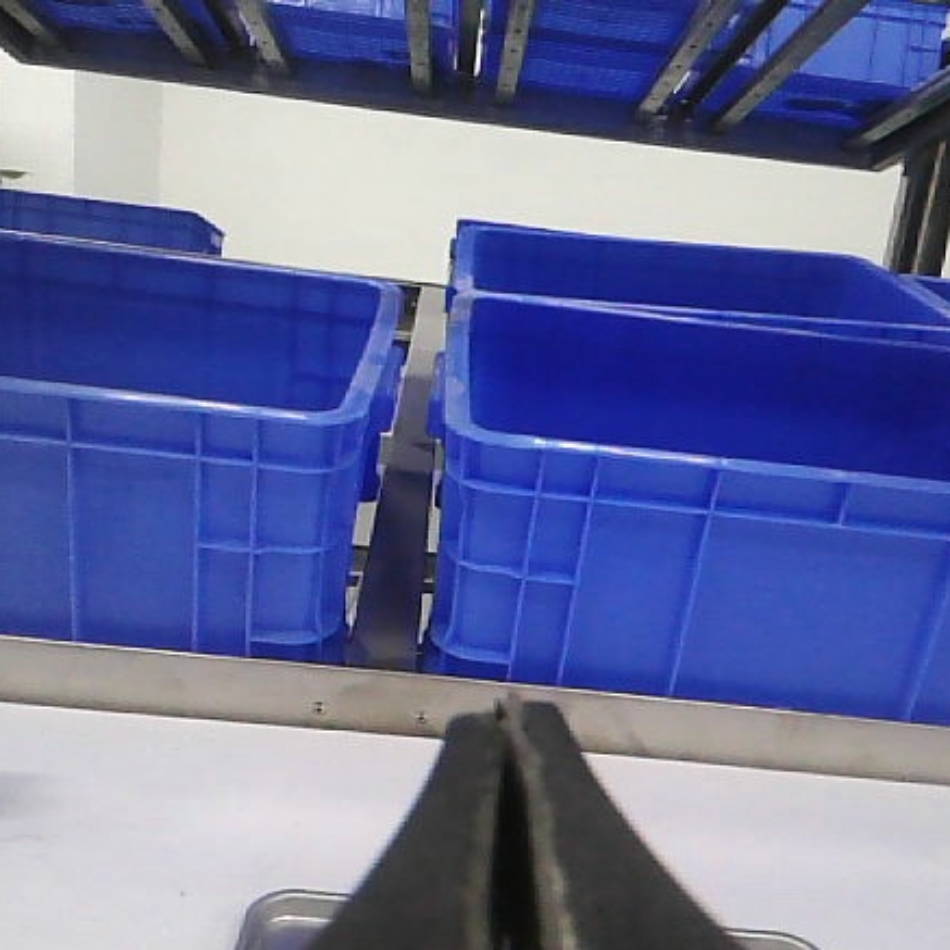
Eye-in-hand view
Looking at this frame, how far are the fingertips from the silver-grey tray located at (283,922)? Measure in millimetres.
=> 355 mm
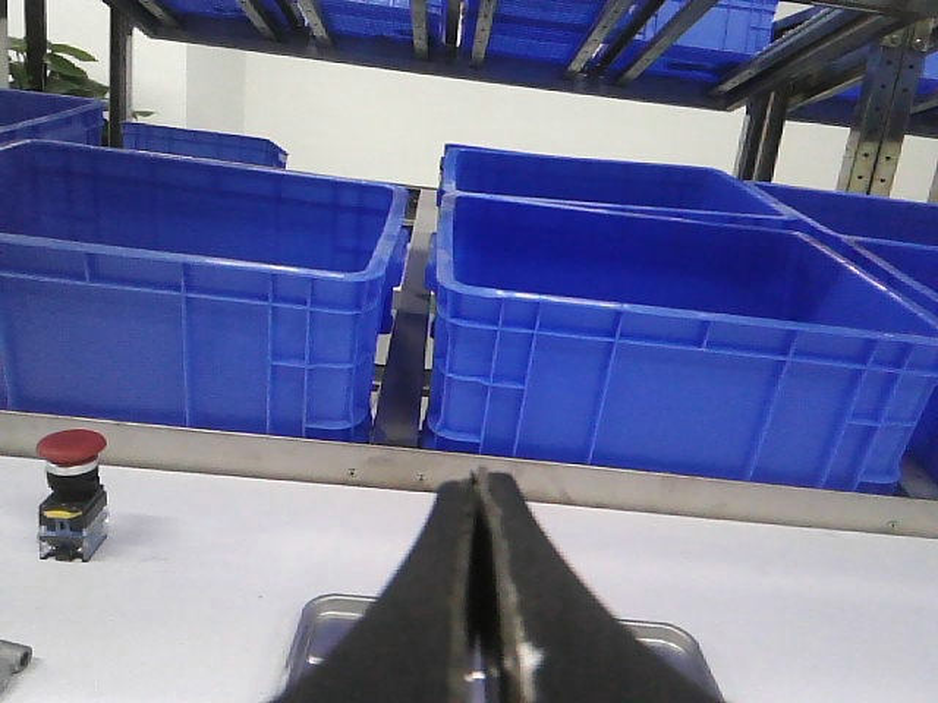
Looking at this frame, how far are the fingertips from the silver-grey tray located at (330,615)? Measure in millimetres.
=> 354 mm
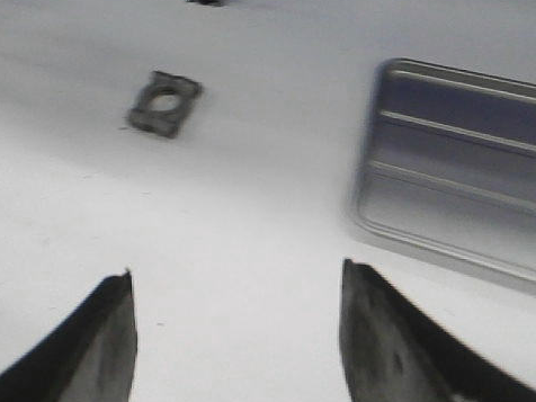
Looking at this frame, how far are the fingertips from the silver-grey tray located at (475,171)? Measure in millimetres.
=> 312 mm
